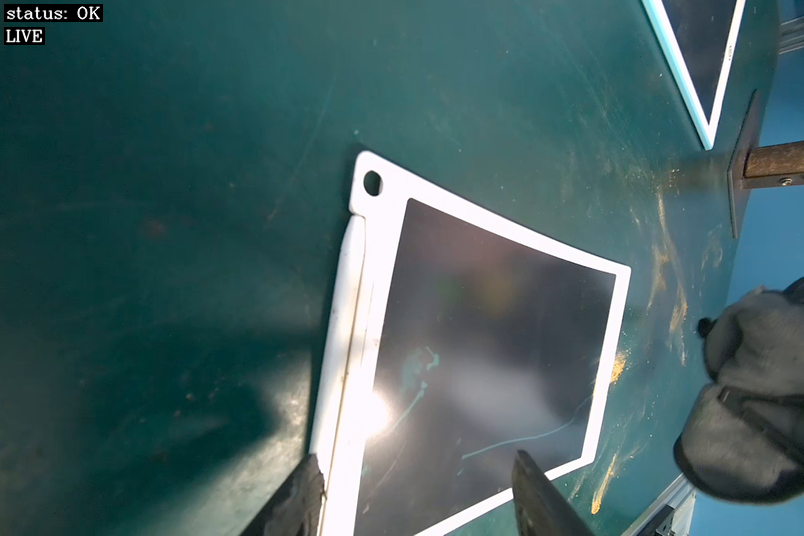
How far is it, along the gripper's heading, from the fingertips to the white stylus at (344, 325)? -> ~3.1 cm
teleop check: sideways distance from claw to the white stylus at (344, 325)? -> left: 2.6 cm
